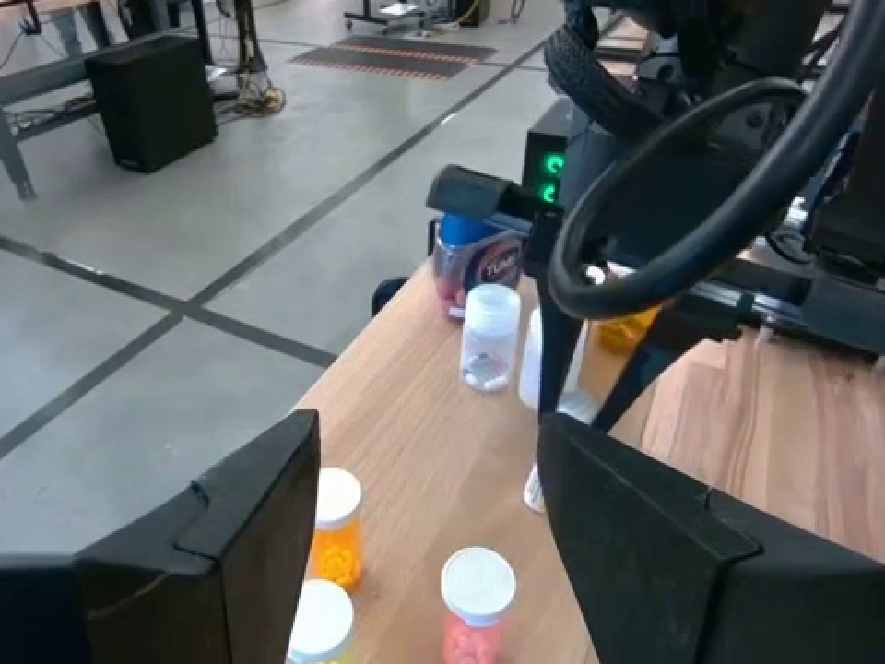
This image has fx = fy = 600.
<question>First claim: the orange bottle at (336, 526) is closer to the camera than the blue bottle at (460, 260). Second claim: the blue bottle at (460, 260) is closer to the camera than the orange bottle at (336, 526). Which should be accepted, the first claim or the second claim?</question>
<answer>the first claim</answer>
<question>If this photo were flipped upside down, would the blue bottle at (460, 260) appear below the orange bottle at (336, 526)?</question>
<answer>yes</answer>
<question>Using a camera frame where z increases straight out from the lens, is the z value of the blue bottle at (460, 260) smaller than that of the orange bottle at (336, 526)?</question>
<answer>no</answer>
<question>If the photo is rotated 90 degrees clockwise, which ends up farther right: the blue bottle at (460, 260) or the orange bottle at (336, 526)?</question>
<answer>the blue bottle</answer>
